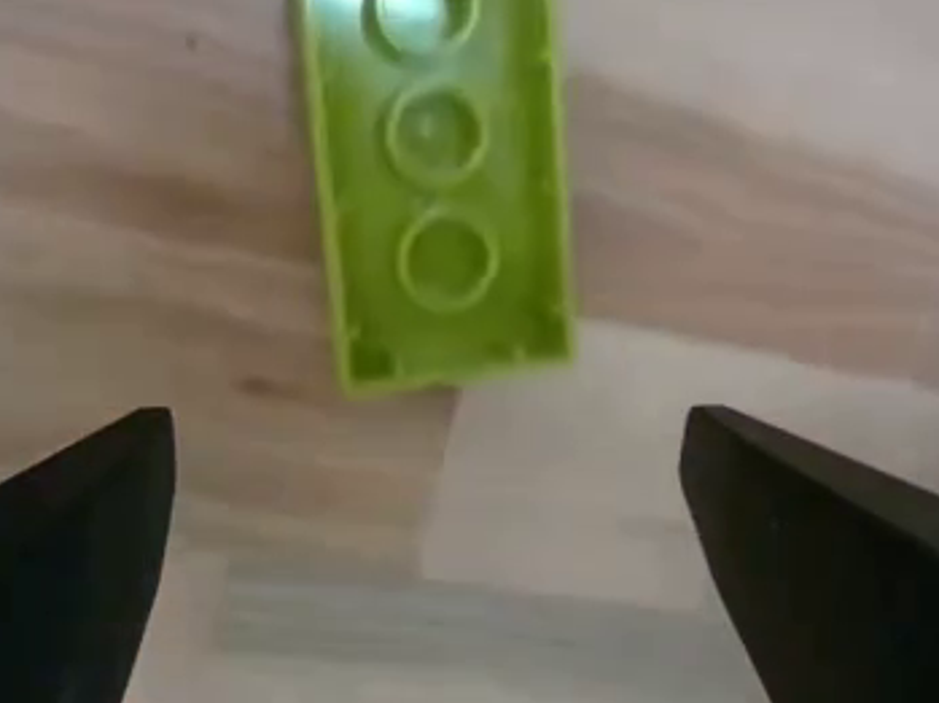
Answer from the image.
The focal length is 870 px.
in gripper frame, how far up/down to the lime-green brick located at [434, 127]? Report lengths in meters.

Move the gripper 0.037 metres up.

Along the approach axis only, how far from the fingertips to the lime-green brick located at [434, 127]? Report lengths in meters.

Close to 0.016 metres.

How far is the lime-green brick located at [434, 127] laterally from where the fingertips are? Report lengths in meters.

0.001 metres to the left, roughly.

